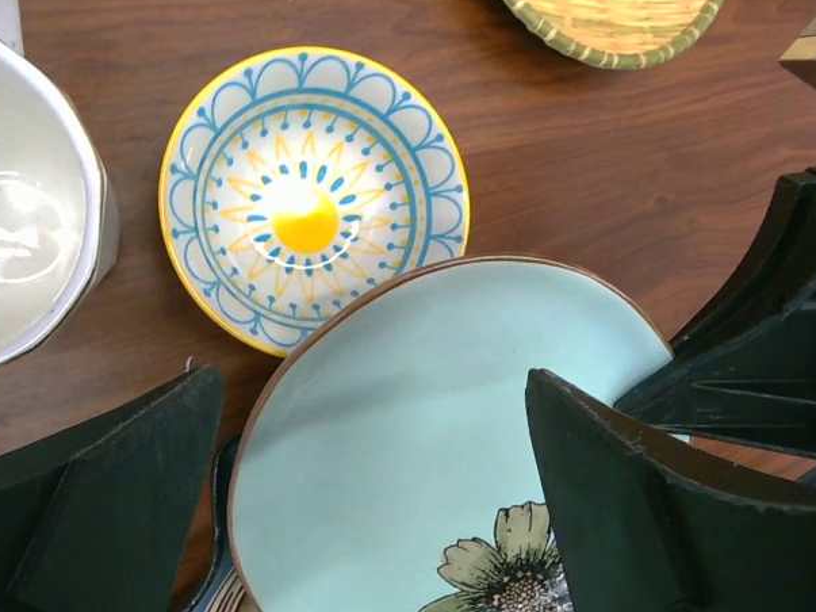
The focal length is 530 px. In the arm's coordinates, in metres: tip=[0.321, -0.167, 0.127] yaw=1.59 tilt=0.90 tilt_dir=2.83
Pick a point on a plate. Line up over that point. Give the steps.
Plate: pixel (386, 450)
Going straight down, the gripper lands at: (334, 362)
Error right in the image ≈ 0.024 m
Error up in the image ≈ -0.036 m
Image right, in the arm's axes = (cos(yaw), sin(yaw)) = (cos(1.59), sin(1.59)) = (-0.019, 1.000)
Image up, in the arm's axes = (-sin(yaw), cos(yaw)) = (-1.000, -0.019)
Move = error right · image right + error up · image up = 0.024 · (-0.019, 1.000) + (-0.036) · (-1.000, -0.019) = (0.036, 0.025) m
Target = tip + move = (0.321, -0.167) + (0.036, 0.025) = (0.357, -0.142) m
Length of the move = √(0.036² + 0.025²) = 0.044 m
Lined up before the move (within 0.02 m)? 0.044 ≥ 0.02, so no
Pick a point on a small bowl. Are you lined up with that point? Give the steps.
Small bowl: pixel (314, 179)
Going straight down, the gripper lands at: (334, 362)
Error right in the image ≈ 0.006 m, after correcting for the viewing angle (in raw pixels, the point is left of the landing spot)
Error up in the image ≈ 0.075 m
Image right, in the arm's axes = (cos(yaw), sin(yaw)) = (cos(1.59), sin(1.59)) = (-0.019, 1.000)
Image up, in the arm's axes = (-sin(yaw), cos(yaw)) = (-1.000, -0.019)
Move = error right · image right + error up · image up = 0.006 · (-0.019, 1.000) + 0.075 · (-1.000, -0.019) = (-0.075, 0.005) m
Target = tip + move = (0.321, -0.167) + (-0.075, 0.005) = (0.246, -0.162) m
Length of the move = √((-0.075)² + 0.005²) = 0.075 m
Lined up (within 0.02 m)? 0.075 ≥ 0.02, so no
